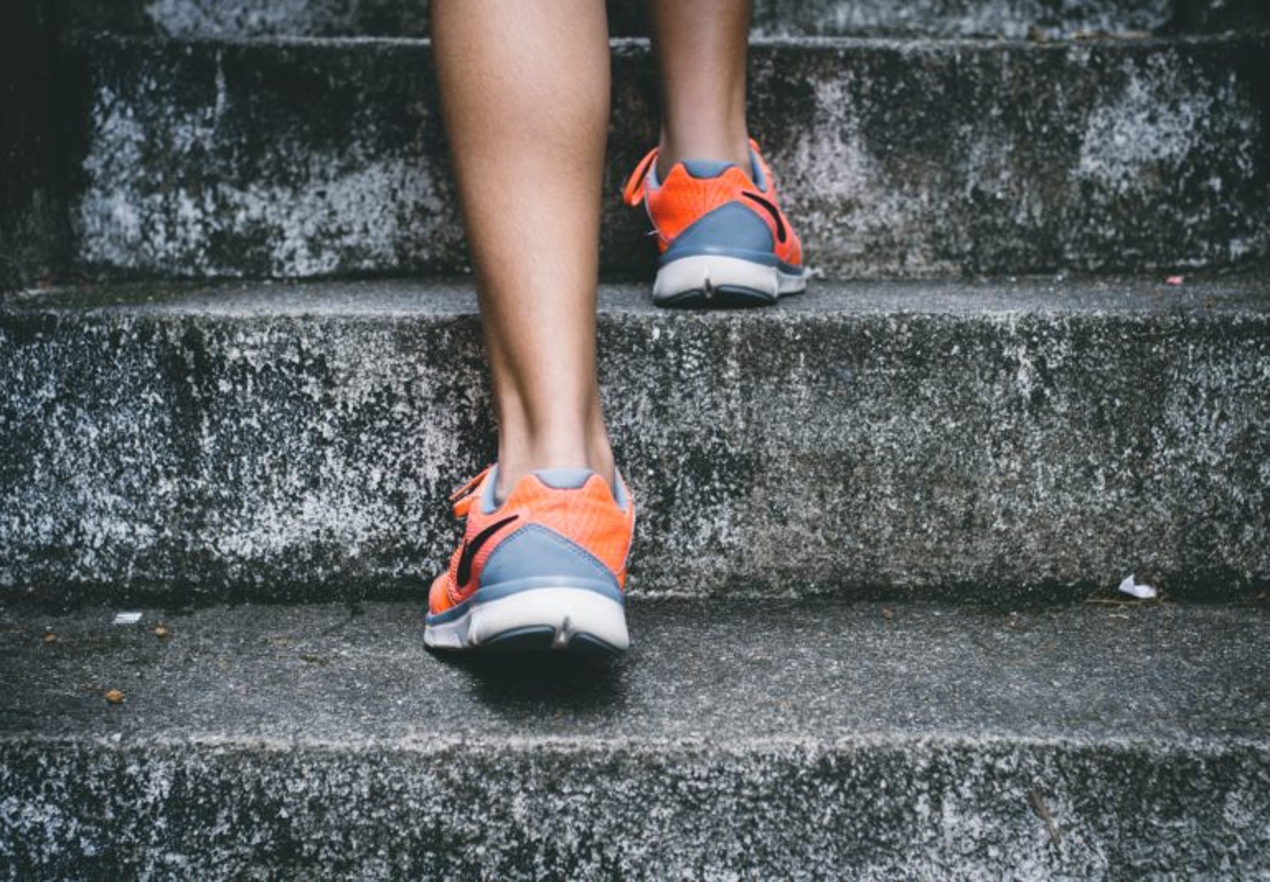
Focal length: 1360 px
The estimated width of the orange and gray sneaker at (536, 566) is 9.7 cm.
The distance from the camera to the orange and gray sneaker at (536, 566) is 61.6 cm.
